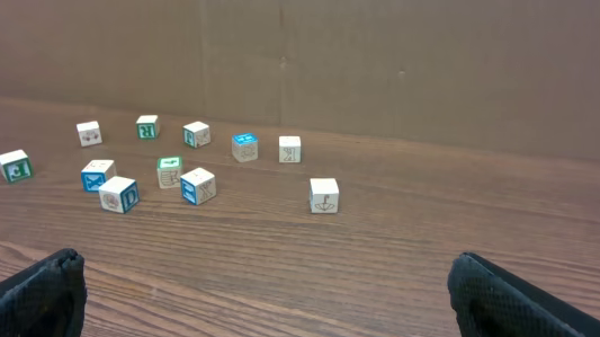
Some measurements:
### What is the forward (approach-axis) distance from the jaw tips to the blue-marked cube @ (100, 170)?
12.7 in

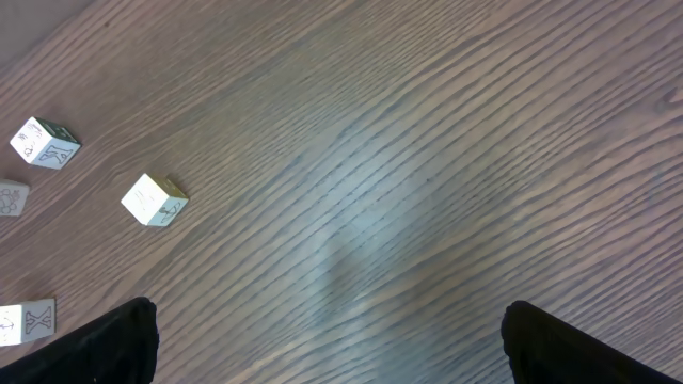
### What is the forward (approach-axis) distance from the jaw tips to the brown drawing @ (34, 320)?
5.5 in

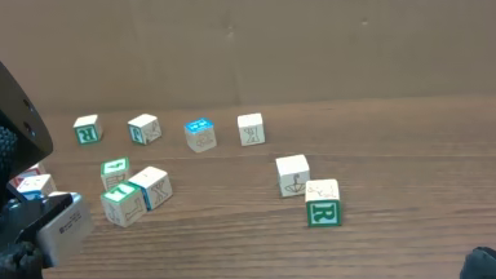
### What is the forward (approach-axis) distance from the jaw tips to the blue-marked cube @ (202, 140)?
15.7 in

